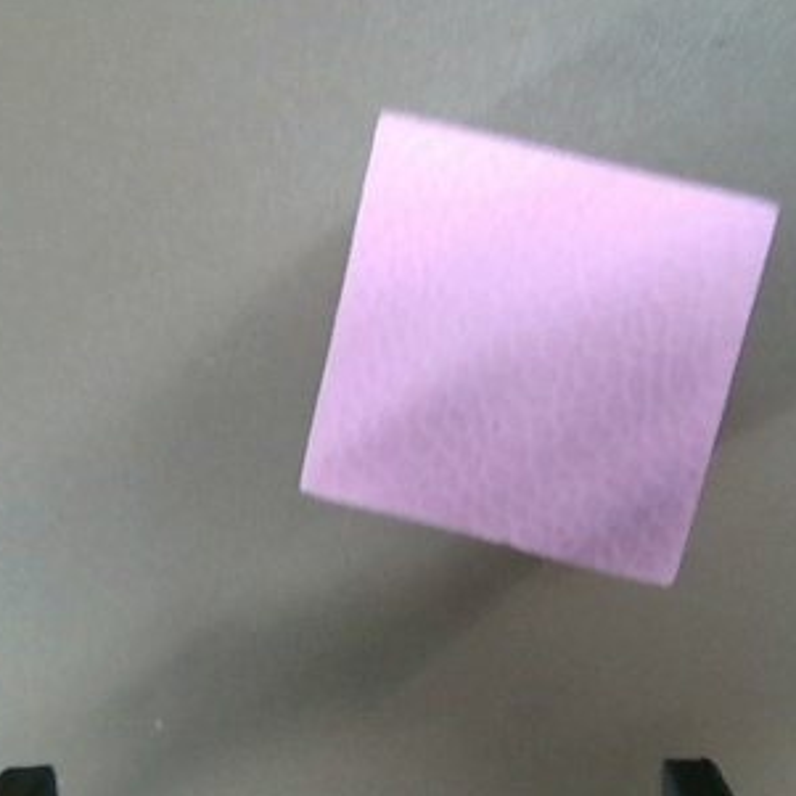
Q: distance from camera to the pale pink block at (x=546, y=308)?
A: Approximately 155mm.
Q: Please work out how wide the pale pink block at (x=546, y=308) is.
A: Approximately 60mm.
